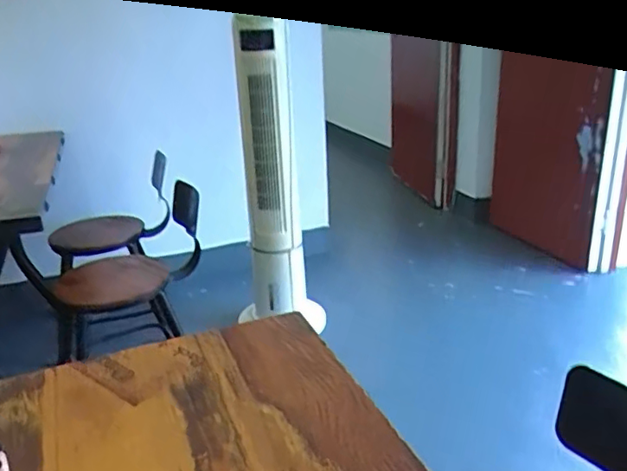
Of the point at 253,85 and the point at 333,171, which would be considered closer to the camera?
the point at 253,85

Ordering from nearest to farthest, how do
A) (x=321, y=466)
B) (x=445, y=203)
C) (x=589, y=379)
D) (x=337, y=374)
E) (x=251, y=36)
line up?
(x=321, y=466) → (x=337, y=374) → (x=589, y=379) → (x=251, y=36) → (x=445, y=203)

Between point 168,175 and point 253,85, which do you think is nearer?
point 253,85

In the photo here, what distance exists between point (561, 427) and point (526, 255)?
1.593 m

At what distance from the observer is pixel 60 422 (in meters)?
0.621

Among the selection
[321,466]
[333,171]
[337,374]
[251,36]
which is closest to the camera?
[321,466]

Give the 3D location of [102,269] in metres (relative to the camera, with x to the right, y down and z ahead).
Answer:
(-0.666, 0.108, 1.825)

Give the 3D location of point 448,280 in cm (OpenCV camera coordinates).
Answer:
(55.5, 18.3, 238.9)

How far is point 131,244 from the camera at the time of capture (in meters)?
1.928

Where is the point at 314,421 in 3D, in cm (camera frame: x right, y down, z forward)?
(0.1, 20.1, 63.0)

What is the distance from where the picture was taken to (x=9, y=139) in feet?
6.168

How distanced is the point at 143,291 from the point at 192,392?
114.2 centimetres

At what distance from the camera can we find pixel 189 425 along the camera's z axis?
2.001ft

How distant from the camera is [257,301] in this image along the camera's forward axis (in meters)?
2.075

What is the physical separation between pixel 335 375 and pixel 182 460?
0.200 meters

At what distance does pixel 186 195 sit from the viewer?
1708 mm

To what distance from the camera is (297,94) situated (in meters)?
2.404

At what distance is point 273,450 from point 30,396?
293 millimetres

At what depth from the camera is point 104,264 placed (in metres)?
1.828

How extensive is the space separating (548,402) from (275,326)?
123.6 centimetres

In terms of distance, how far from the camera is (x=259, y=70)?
5.324 feet

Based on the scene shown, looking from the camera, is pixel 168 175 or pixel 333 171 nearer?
pixel 168 175

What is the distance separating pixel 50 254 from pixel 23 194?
2.054 feet
